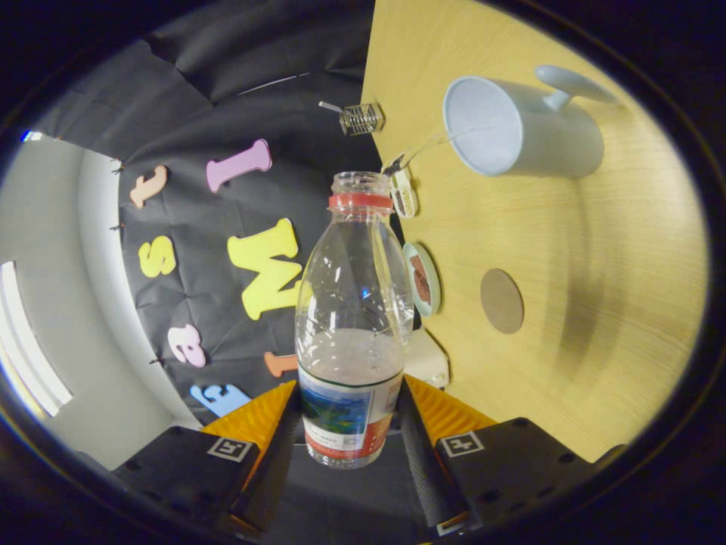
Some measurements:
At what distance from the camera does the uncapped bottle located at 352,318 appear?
10.4 centimetres
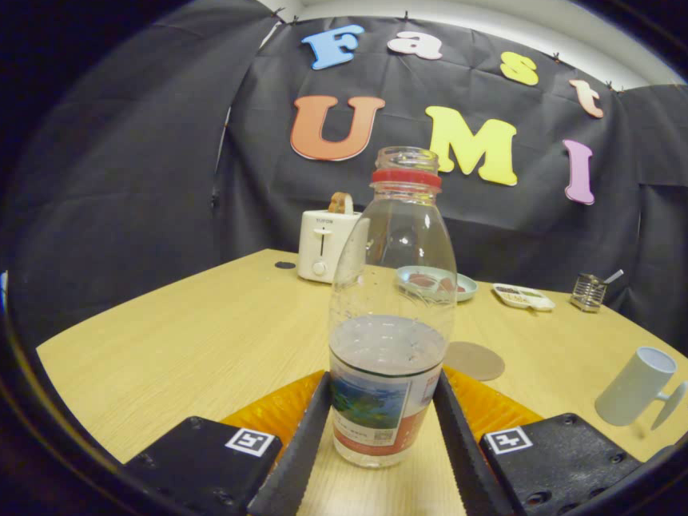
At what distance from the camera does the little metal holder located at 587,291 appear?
48.8 centimetres
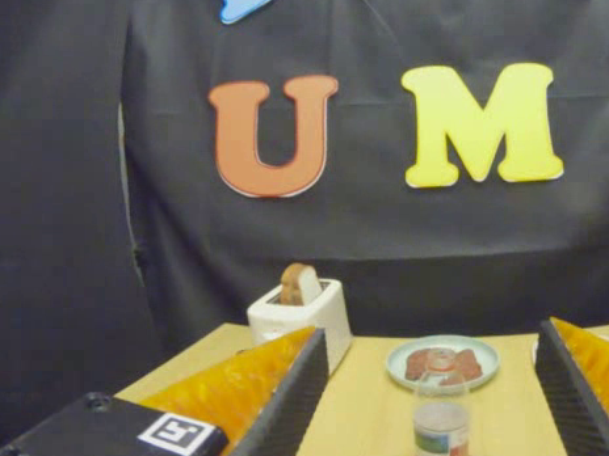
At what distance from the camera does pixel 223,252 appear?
104.0 centimetres
